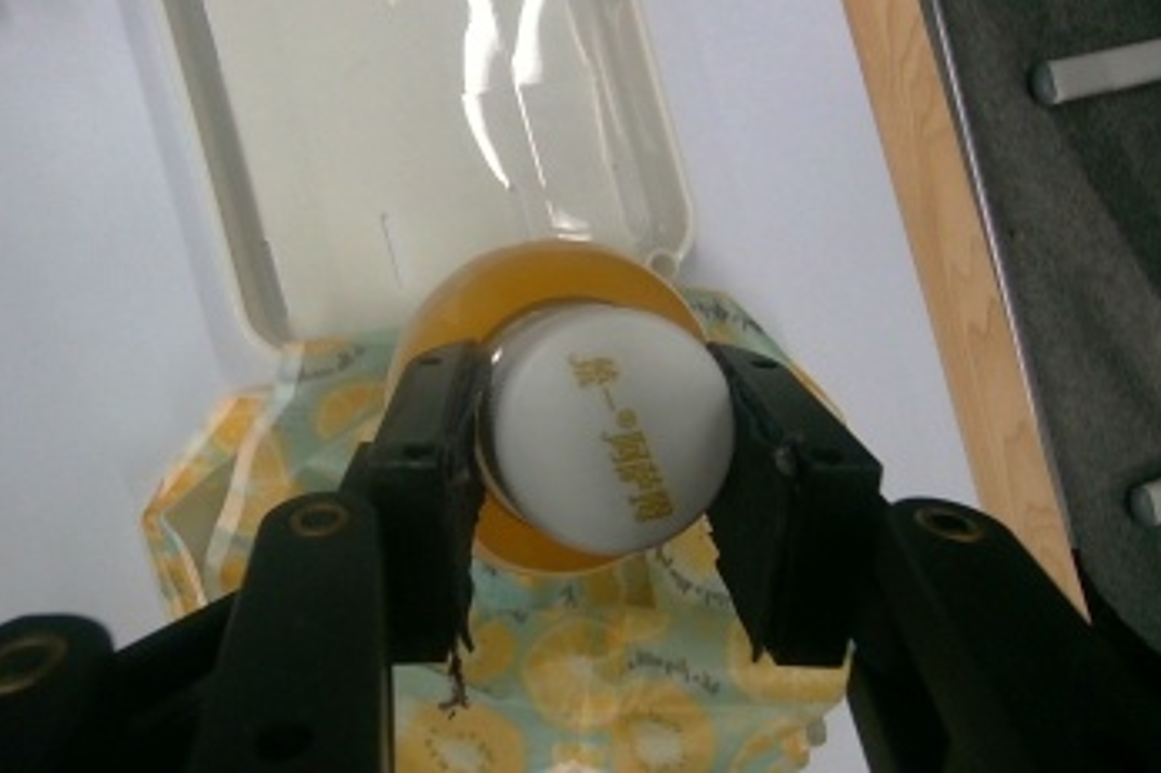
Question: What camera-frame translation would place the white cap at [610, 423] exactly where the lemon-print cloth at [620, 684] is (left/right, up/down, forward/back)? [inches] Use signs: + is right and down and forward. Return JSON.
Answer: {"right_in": 1.1, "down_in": 4.6, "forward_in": 7.6}

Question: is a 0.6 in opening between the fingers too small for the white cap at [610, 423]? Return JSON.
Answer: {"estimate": true}

